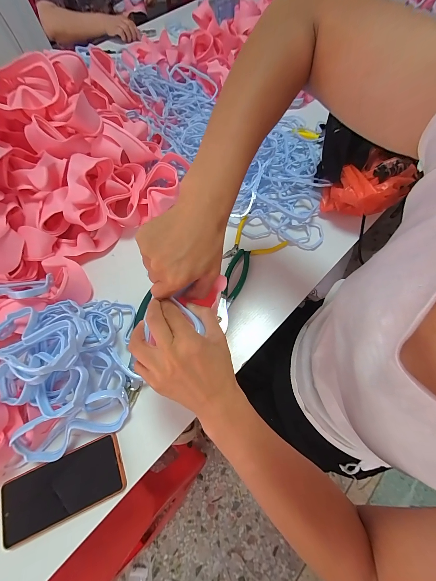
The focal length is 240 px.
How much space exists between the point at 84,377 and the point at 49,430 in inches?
5.33

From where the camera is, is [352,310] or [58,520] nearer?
[352,310]

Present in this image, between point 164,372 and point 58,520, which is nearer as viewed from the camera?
point 164,372

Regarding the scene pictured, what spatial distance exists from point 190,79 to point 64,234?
0.605 meters

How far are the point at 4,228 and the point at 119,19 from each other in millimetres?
1027

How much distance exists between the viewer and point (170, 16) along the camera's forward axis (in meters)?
1.039

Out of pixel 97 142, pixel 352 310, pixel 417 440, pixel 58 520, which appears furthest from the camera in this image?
pixel 97 142

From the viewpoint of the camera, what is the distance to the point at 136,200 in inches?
20.43

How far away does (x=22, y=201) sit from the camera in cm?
46.0

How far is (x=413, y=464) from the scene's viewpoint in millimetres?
207

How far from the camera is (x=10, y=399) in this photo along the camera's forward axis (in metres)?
0.334

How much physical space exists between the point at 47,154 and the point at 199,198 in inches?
15.12

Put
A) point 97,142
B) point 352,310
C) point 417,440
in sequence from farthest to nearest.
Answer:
point 97,142, point 352,310, point 417,440

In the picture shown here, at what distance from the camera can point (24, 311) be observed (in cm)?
37.8

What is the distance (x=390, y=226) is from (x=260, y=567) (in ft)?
3.999

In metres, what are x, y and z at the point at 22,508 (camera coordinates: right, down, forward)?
(-0.270, 0.301, 0.335)

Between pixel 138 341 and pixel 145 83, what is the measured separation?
2.426 feet

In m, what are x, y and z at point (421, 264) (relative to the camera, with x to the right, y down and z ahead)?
(0.167, -0.021, 0.200)

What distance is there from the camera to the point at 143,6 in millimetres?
1050

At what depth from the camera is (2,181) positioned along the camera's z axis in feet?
1.417

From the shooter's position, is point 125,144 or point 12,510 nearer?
point 12,510

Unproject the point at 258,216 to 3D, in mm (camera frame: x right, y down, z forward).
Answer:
(89, -162, 531)

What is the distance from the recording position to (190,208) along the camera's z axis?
23.0 cm
